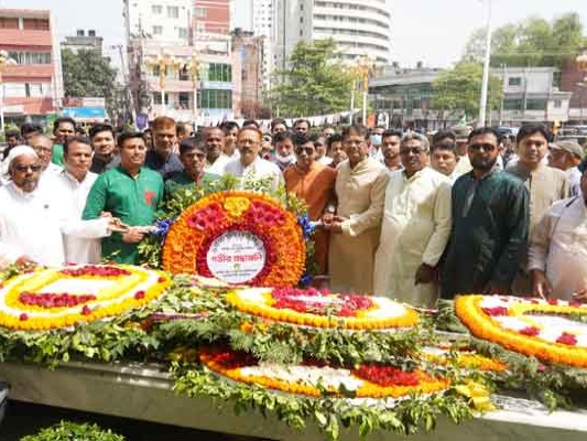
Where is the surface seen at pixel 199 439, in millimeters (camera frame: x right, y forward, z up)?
(-581, 3109, -1354)

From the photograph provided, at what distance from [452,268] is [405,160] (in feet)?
3.20

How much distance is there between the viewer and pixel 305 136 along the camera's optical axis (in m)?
5.07

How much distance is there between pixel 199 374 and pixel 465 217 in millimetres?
2450

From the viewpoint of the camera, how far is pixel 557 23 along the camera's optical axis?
64684mm

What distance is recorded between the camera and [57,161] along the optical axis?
6904mm

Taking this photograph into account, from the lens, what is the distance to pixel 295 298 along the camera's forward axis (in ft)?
9.41

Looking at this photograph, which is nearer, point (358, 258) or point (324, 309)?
point (324, 309)

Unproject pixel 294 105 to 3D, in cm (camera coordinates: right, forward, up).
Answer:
(7, 4476, 1014)

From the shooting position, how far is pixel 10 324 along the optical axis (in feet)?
8.37

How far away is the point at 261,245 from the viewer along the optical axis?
12.4 ft

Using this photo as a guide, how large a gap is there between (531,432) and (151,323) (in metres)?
1.96

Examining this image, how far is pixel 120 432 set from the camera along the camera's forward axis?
305 centimetres

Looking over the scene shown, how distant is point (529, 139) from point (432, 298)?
164 cm

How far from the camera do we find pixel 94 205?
380cm

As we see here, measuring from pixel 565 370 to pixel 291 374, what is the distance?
1290mm

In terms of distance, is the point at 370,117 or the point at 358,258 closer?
the point at 358,258

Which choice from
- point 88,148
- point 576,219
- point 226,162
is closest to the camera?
point 576,219

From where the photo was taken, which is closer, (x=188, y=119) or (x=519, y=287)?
(x=519, y=287)

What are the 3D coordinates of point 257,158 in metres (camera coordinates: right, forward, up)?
(-0.35, 4.88, 0.60)

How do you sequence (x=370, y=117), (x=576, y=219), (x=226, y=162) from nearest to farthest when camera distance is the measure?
(x=576, y=219)
(x=226, y=162)
(x=370, y=117)

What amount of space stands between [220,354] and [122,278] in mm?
899

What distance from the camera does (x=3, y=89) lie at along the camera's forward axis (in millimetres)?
39767
